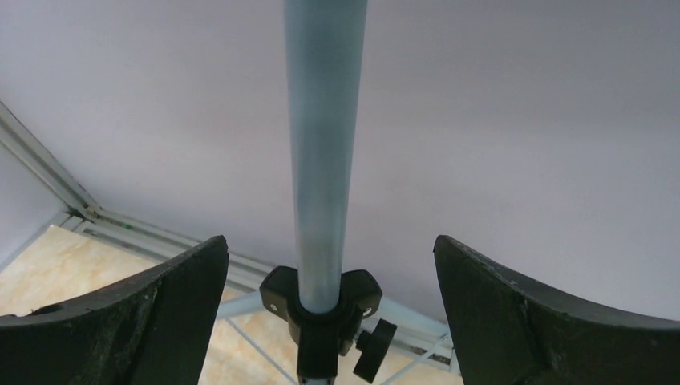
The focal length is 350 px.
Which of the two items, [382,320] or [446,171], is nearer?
[382,320]

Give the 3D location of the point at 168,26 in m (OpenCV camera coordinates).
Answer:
(-0.126, -0.124, 0.252)

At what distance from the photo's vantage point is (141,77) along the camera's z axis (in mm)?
308

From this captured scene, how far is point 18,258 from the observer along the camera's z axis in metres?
0.507

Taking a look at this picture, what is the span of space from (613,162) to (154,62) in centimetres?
34.1

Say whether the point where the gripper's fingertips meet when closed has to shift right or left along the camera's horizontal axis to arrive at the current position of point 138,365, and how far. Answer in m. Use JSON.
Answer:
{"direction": "left", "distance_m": 0.044}

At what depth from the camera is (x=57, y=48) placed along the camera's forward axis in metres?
0.324

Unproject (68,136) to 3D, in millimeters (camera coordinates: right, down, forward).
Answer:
(-360, -77, 455)

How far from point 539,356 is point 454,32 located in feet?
0.548

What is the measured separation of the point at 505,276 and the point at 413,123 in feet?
0.514

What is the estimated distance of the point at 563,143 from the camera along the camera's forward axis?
20.8 cm

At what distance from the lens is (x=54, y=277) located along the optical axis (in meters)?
0.480

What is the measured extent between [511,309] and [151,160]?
0.432 m

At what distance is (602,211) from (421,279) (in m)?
0.189

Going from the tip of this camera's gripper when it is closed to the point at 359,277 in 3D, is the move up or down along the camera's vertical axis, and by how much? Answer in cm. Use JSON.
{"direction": "down", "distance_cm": 2.3}

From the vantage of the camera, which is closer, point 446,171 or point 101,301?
point 101,301

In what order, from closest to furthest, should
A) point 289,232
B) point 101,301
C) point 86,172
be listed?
point 101,301, point 289,232, point 86,172

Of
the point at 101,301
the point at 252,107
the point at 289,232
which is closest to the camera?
the point at 101,301

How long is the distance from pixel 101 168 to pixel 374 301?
482mm

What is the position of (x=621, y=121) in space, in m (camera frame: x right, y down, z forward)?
(0.153, -0.040, 0.186)

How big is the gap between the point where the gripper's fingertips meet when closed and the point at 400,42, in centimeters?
12.6

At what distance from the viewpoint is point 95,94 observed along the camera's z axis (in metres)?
0.356

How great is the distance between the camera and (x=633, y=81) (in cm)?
17.1

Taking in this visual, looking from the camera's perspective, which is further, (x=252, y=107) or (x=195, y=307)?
(x=252, y=107)

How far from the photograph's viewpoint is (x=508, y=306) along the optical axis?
86 mm

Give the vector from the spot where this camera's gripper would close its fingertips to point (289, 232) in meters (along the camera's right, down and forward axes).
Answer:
(-0.055, 0.024, 0.262)

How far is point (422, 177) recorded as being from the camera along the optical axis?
272 millimetres
